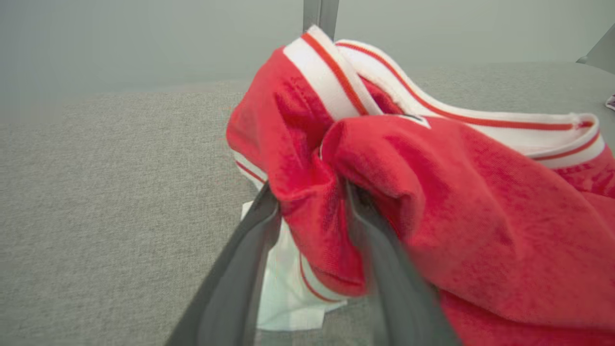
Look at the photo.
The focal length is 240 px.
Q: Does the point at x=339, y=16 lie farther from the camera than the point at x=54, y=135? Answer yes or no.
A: yes
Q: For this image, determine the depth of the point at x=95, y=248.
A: about 135 millimeters
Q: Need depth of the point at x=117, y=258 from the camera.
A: about 132 millimeters
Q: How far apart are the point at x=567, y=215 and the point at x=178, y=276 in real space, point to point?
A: about 186 millimeters
